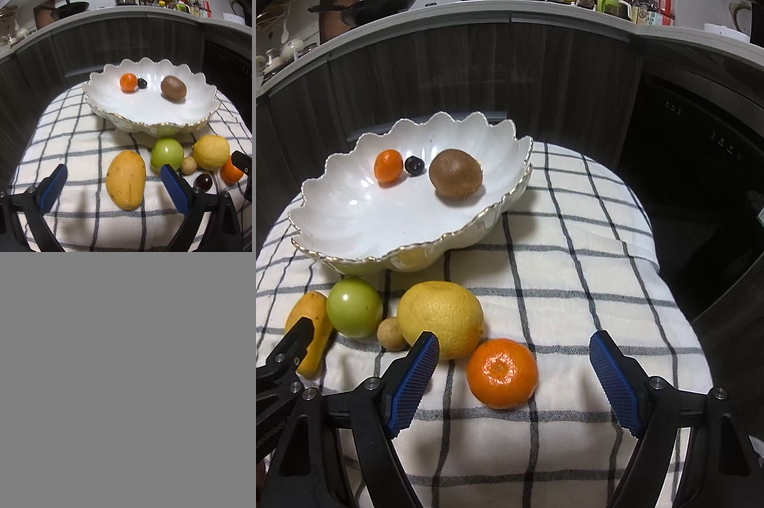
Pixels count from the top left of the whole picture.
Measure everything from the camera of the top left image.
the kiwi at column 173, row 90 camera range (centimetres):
24.3
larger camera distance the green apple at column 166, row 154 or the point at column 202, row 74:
point at column 202, row 74
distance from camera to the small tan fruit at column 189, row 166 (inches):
5.6
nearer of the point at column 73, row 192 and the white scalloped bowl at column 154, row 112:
point at column 73, row 192
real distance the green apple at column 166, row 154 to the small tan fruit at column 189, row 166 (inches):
1.7
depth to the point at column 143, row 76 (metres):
0.338
